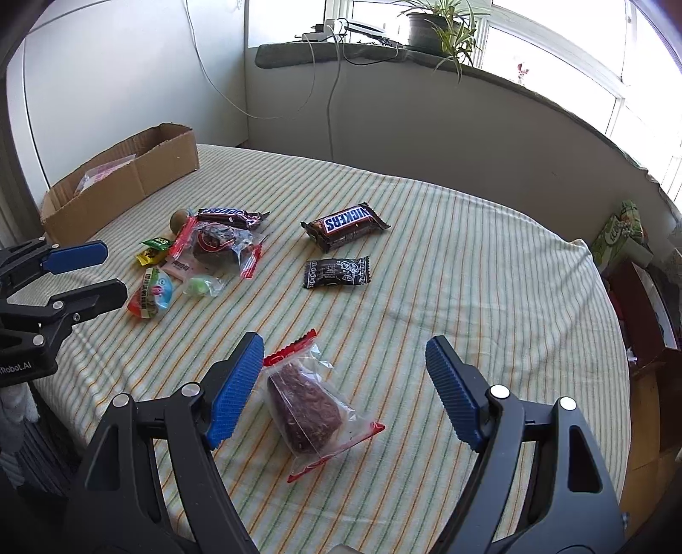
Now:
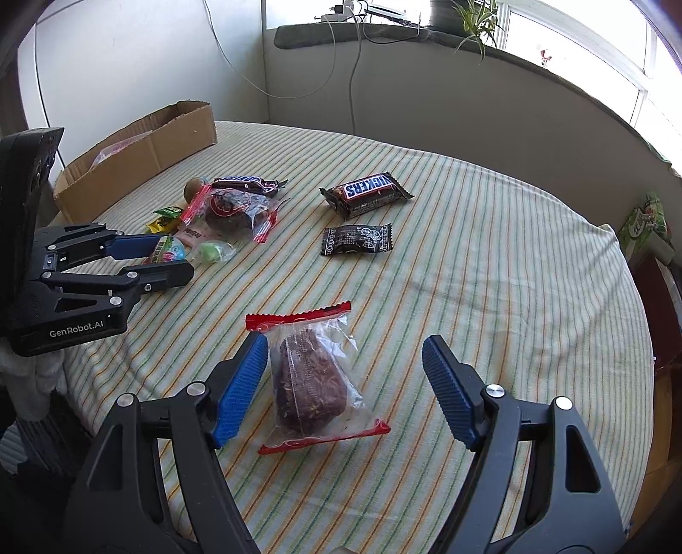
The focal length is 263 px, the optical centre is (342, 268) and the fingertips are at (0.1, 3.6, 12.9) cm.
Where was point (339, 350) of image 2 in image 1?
[325, 380]
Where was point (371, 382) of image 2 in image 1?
[355, 404]
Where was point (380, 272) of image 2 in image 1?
[359, 303]
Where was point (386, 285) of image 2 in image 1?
[365, 315]
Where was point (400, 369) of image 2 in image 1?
[381, 392]
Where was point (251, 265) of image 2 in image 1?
[239, 299]
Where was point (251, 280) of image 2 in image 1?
[240, 313]
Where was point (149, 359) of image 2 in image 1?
[149, 389]
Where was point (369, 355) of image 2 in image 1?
[352, 381]
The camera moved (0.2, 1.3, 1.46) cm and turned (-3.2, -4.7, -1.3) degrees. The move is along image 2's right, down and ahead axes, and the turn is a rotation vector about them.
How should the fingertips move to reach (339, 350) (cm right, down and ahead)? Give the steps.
Match in image 1: (325, 380)
Lens distortion: too large to triangulate
Depth ≈ 11.6 cm
Right of the camera ≈ -0.1 cm
Down from the camera ≈ 3.8 cm
From the fingertips = (right, down, depth) − fingertips = (-0.1, 3.8, 11.6) − (0.1, 3.6, 12.9) = (-0.2, 0.2, -1.3) cm
Would closing now pinch that exact spot? yes
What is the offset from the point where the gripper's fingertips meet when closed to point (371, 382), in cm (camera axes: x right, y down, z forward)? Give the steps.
Match in image 1: (355, 404)
Lens distortion: too large to triangulate
Depth ≈ 12.8 cm
Right of the camera ≈ 1.5 cm
Down from the camera ≈ 6.0 cm
From the fingertips = (right, down, depth) − fingertips = (1.5, 6.0, 12.8) − (0.1, 3.6, 12.9) = (1.4, 2.4, -0.1) cm
Would closing now pinch that exact spot? no
